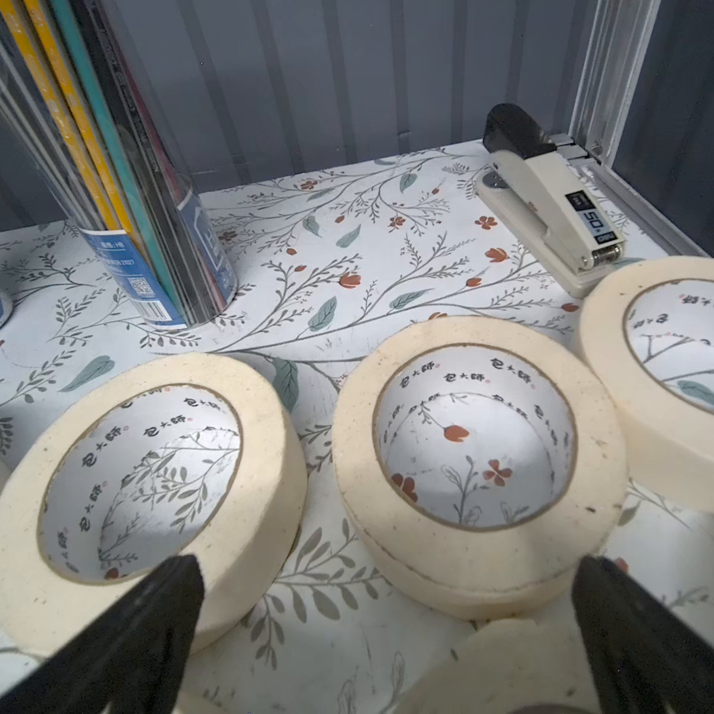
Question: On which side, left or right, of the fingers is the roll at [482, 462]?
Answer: right

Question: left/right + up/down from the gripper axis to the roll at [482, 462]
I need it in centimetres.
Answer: 4.2 right / 4.2 down

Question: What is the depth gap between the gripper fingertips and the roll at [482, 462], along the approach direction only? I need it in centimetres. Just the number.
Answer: 8.7

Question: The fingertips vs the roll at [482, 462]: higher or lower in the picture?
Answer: lower

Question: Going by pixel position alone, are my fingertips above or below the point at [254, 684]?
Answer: above

